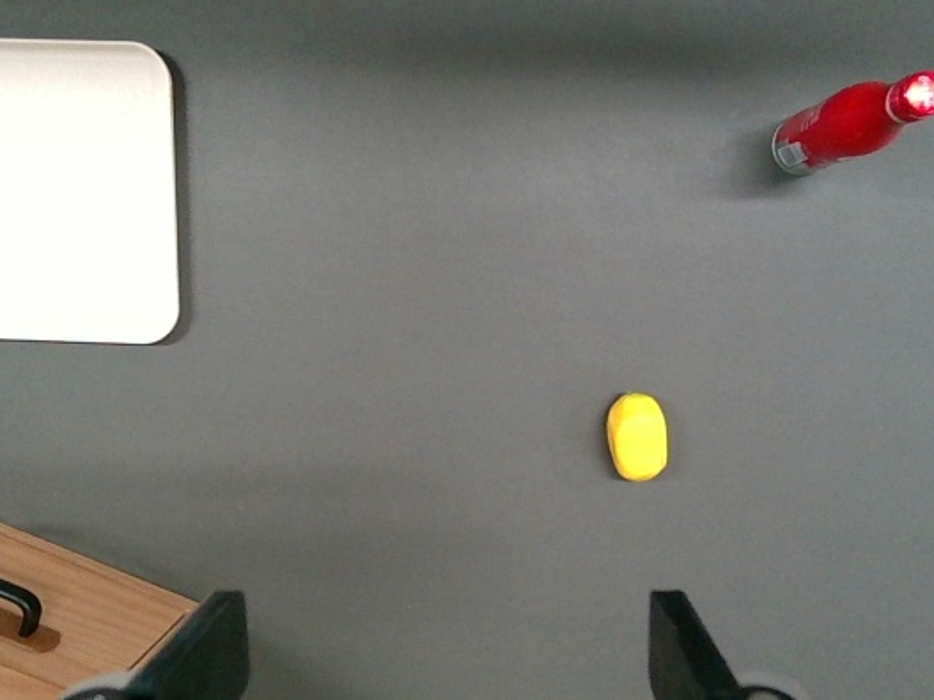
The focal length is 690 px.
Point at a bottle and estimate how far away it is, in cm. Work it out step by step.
Position in the image: (851, 124)
Endpoints: (845, 90), (875, 150)
Span in the image = sqrt((875 - 845)**2 + (150 - 90)**2) = 67 px
True span ~ 4.8 cm
Distance from the camera = focal length * true span / span in the image = 690 * 4.8 / 67 = 49.4 cm
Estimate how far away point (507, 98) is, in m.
0.60
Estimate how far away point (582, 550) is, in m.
0.66
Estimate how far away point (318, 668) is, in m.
0.68
